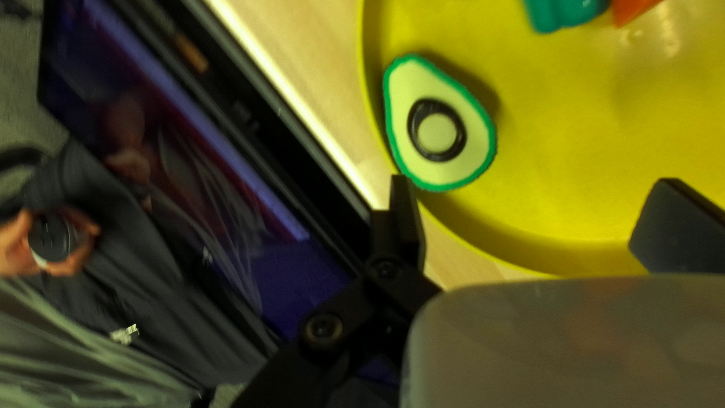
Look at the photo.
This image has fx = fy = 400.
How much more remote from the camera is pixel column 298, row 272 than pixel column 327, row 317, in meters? 0.184
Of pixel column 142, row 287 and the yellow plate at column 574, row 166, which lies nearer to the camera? yellow plate at column 574, row 166
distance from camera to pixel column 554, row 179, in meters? 0.218
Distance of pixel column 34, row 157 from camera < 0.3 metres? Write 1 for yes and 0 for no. 0
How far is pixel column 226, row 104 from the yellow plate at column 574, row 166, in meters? 0.185
